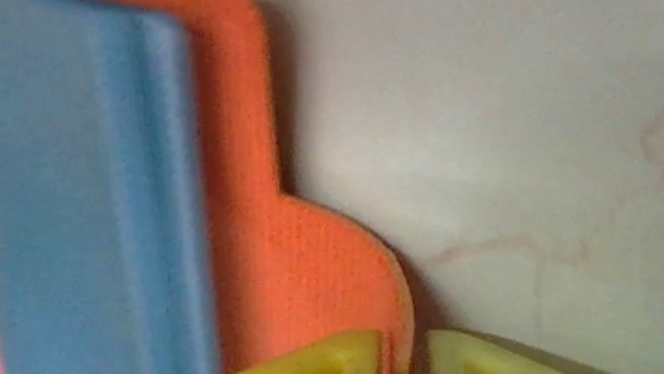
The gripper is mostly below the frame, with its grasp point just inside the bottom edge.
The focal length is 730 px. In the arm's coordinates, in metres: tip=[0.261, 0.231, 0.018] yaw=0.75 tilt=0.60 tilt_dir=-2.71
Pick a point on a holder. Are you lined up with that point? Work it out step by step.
Holder: at (235, 106)
Going straight down, the gripper lands at: (430, 340)
Offset right in the image ≈ -0.028 m
Offset up in the image ≈ 0.030 m
Image right, in the arm's axes = (cos(yaw), sin(yaw)) = (cos(0.75), sin(0.75)) = (0.732, 0.682)
Image up, in the arm's axes = (-sin(yaw), cos(yaw)) = (-0.682, 0.732)
Move = offset right · image right + offset up · image up = -0.028 · (0.732, 0.682) + 0.030 · (-0.682, 0.732) = (-0.041, 0.003) m
New position = tip + move = (0.261, 0.231) + (-0.041, 0.003) = (0.220, 0.234) m
Distance to move = √((-0.041)² + 0.003²) = 0.041 m
Lined up (within 0.02 m)? 0.041 ≥ 0.02, so no
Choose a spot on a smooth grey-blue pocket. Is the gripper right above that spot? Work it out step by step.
Smooth grey-blue pocket: at (65, 199)
Going straight down, the gripper lands at: (430, 340)
Offset right in the image ≈ -0.056 m
Offset up in the image ≈ 0.014 m
Image right, in the arm's axes = (cos(yaw), sin(yaw)) = (cos(0.75), sin(0.75)) = (0.732, 0.682)
Image up, in the arm's axes = (-sin(yaw), cos(yaw)) = (-0.682, 0.732)
Move = offset right · image right + offset up · image up = -0.056 · (0.732, 0.682) + 0.014 · (-0.682, 0.732) = (-0.051, -0.028) m
New position = tip + move = (0.261, 0.231) + (-0.051, -0.028) = (0.210, 0.203) m
Distance to move = √((-0.051)² + (-0.028)²) = 0.058 m
Lined up (within 0.02 m)? 0.058 ≥ 0.02, so no
